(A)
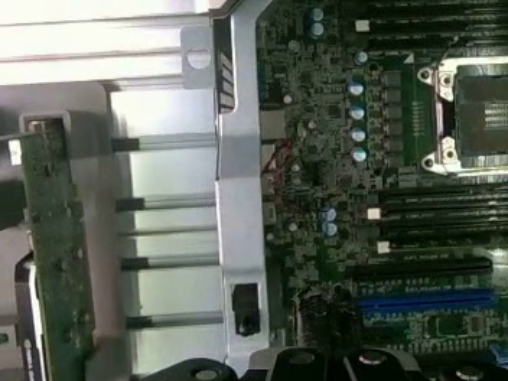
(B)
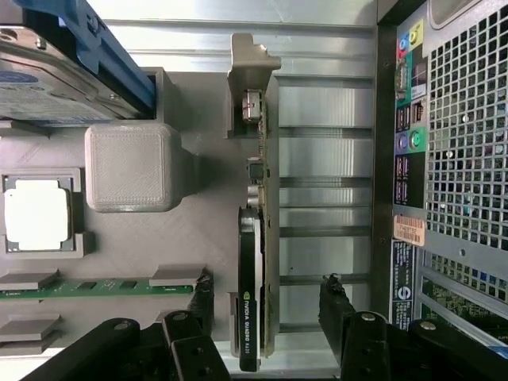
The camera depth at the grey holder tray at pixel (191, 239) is 9.5 in.
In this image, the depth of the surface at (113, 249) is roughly 9.3 in.
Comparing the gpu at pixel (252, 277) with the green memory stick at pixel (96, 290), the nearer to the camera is the gpu.
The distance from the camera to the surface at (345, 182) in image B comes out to 9.9 in.
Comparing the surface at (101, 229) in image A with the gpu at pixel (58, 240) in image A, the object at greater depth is the surface at (101, 229) in image A.
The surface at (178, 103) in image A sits 14.8 in from the camera.
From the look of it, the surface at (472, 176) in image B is 6.2 in from the camera.
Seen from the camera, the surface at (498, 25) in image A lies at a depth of 13.4 in.
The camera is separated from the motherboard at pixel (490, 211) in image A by 13.9 in.
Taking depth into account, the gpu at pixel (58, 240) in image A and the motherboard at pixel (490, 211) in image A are 10.3 in apart.
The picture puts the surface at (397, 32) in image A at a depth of 13.5 in.
